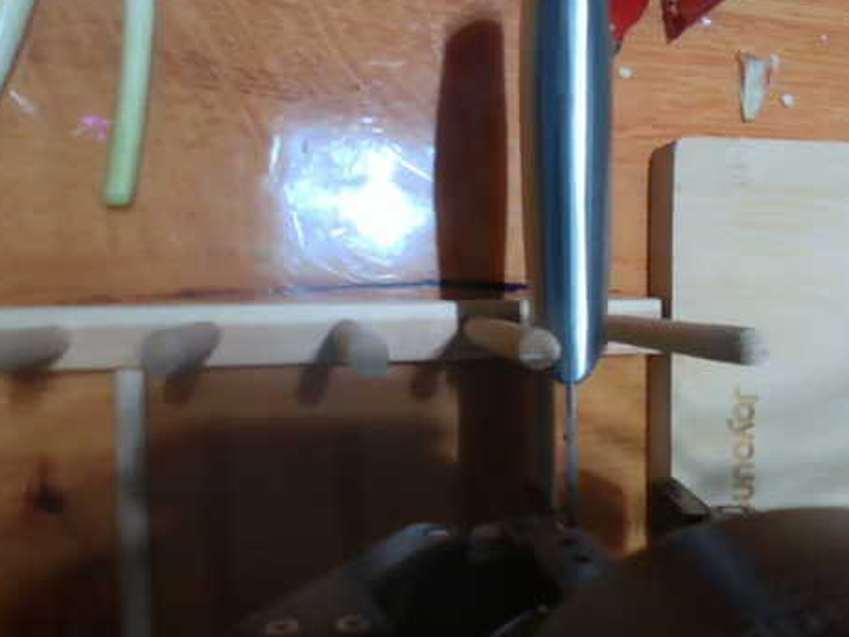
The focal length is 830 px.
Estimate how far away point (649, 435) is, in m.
0.294
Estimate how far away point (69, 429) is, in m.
0.263
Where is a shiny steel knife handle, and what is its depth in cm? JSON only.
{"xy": [566, 92], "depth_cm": 18.9}
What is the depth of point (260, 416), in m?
0.274
